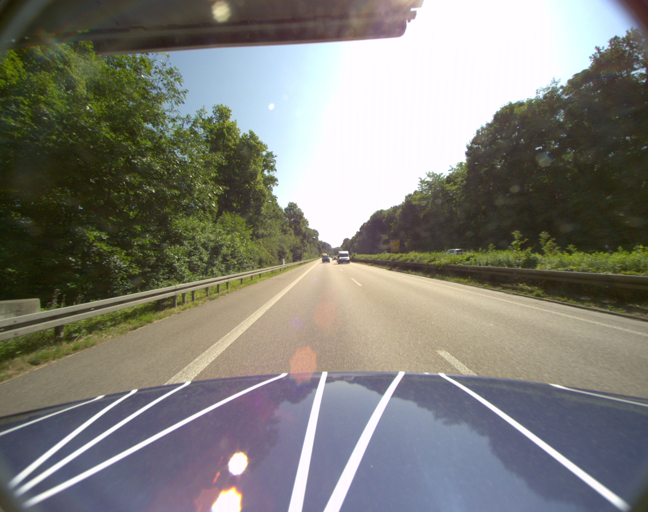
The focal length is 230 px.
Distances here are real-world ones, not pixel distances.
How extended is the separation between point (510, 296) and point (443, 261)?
7049mm

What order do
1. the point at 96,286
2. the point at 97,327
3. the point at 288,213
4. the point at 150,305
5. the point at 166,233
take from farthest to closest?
the point at 288,213, the point at 166,233, the point at 96,286, the point at 150,305, the point at 97,327

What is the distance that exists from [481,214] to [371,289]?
46496 millimetres

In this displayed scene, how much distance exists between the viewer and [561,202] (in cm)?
2481

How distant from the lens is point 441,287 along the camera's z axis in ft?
35.8

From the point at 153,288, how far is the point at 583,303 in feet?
46.1

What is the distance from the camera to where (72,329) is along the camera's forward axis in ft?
14.1

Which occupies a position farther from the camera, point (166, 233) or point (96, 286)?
point (166, 233)

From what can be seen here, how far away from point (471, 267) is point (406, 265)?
25.7 ft

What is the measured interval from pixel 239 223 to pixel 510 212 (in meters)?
32.7

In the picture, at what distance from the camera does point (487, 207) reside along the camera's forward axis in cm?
3872

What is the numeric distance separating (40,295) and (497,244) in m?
40.9

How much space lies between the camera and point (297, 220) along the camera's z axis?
249 feet

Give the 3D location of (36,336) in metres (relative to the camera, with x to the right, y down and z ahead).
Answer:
(-4.79, 1.30, 3.77)

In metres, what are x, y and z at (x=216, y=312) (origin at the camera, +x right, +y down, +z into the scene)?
(-3.51, 1.72, 7.31)

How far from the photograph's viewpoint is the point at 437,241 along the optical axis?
49.5m

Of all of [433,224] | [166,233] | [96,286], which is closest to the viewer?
[96,286]

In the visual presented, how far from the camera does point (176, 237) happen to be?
37.1 feet

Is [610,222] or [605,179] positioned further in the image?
[605,179]

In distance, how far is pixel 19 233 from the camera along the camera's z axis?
251 inches

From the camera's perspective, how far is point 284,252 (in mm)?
35524

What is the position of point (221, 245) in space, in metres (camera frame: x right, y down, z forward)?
(-6.29, -0.80, 13.77)

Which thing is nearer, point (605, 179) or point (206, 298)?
point (206, 298)
